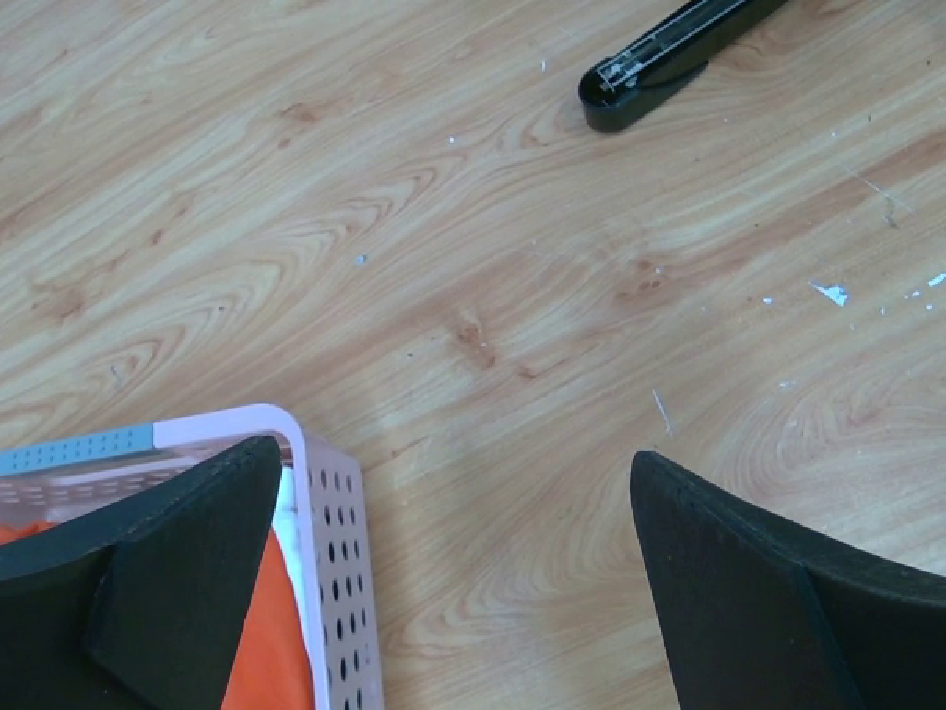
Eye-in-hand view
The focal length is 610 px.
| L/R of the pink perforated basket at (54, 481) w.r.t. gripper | left |
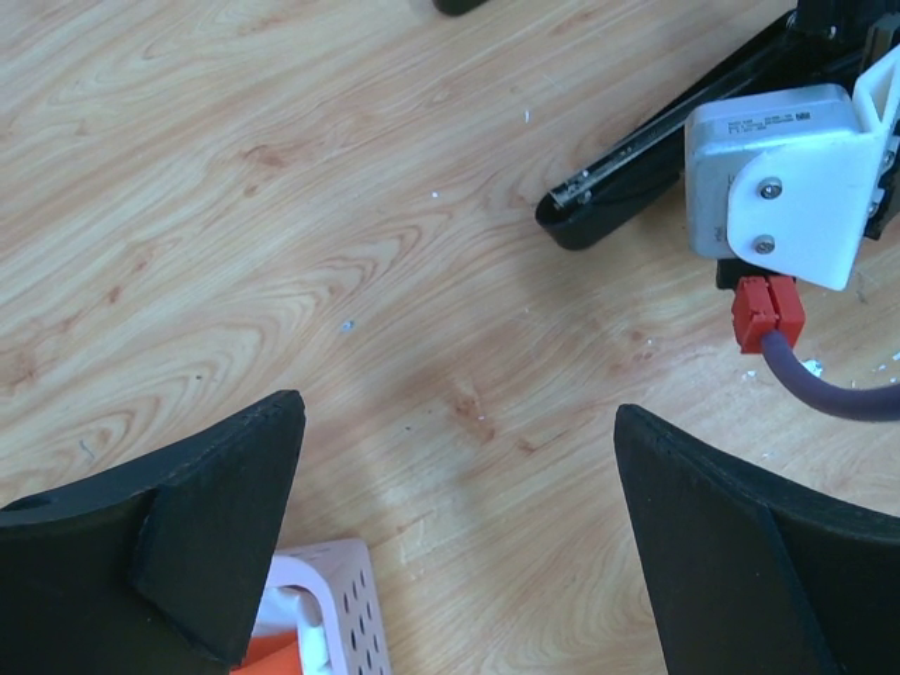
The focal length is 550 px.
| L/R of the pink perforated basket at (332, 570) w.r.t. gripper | left |
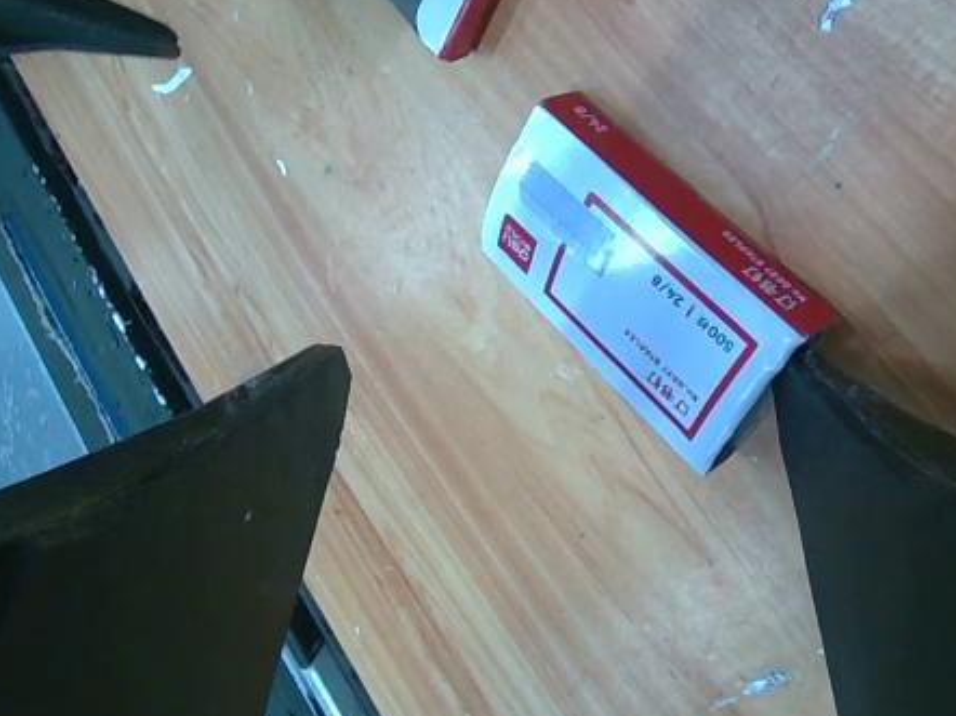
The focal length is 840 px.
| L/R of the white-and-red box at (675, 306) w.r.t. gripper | right |
